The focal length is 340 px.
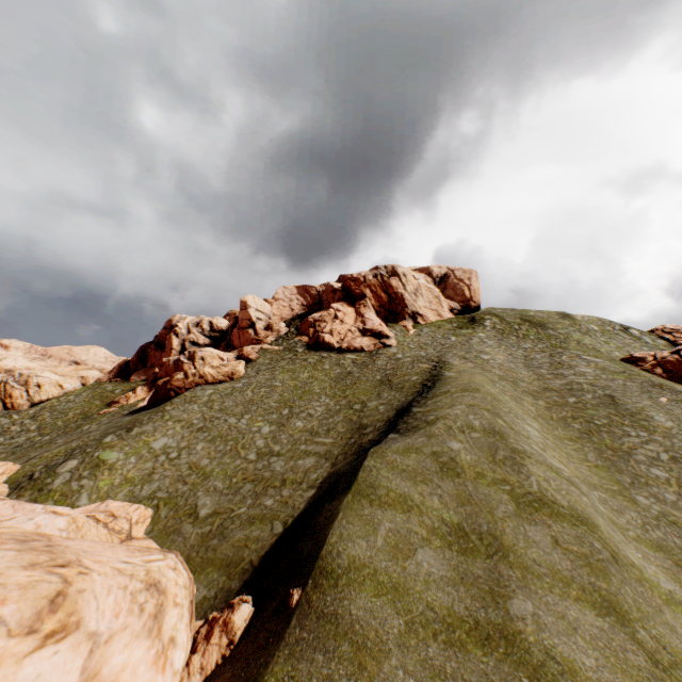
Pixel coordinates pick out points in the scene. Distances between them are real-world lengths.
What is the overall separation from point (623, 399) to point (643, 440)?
7.28 m

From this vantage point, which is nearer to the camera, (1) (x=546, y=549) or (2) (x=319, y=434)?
(1) (x=546, y=549)

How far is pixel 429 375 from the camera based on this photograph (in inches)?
1323

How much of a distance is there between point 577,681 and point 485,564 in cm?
347

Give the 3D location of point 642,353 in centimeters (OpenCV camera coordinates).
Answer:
(3484, 142, 3947)

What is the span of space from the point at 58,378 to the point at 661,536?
249 ft

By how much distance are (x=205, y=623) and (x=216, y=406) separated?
24.2m

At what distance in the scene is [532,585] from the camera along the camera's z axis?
34.9ft

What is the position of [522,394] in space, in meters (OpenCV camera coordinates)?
(16.49, 4.88, 30.95)

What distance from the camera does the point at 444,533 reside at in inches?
497

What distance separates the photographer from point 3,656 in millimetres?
7059

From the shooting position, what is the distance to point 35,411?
49.7m

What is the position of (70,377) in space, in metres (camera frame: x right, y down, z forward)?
(-49.19, 6.69, 62.09)

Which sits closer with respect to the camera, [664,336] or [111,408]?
[111,408]

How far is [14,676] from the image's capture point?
7.04 meters

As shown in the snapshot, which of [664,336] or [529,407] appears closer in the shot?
[529,407]

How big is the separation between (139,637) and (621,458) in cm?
2621

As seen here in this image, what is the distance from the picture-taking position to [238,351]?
5288 centimetres

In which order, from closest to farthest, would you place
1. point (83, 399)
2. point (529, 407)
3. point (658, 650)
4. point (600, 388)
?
1. point (658, 650)
2. point (529, 407)
3. point (600, 388)
4. point (83, 399)

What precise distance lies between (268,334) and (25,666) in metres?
48.8

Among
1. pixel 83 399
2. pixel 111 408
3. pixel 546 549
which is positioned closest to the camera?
pixel 546 549

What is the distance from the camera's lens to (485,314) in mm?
54000

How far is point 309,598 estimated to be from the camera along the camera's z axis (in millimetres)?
10406
